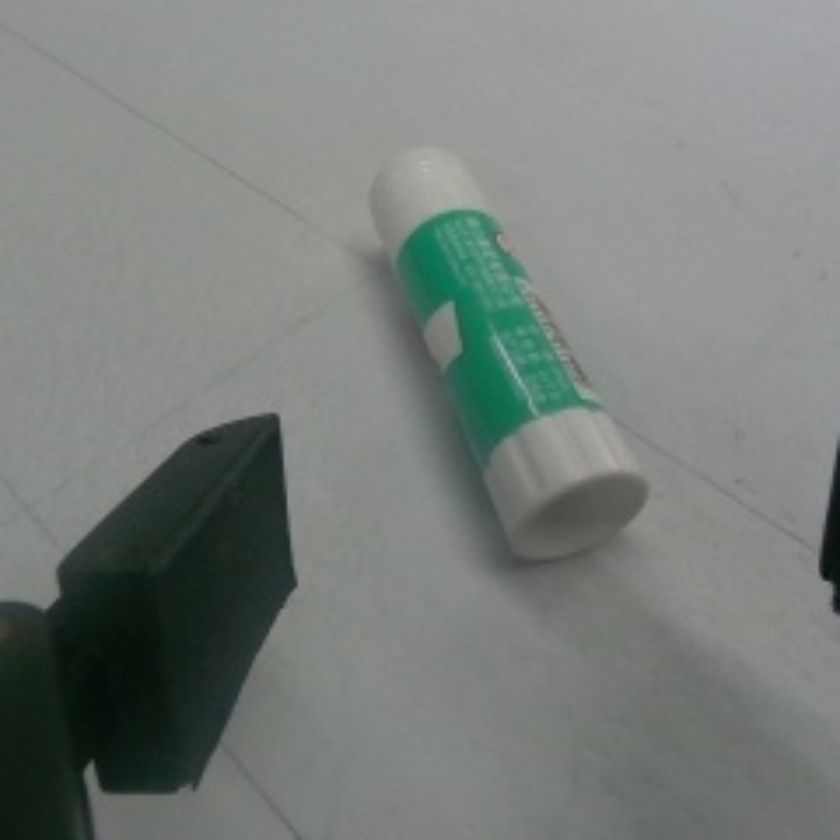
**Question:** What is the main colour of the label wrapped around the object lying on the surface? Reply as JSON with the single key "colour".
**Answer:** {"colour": "green"}

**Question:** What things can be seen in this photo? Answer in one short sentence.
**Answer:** A glue stick lies on a pale grey surface with thin lines, with dark gripper jaws at the left and right edges.

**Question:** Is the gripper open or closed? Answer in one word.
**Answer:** Open

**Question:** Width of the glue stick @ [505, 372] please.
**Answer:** 2.2cm

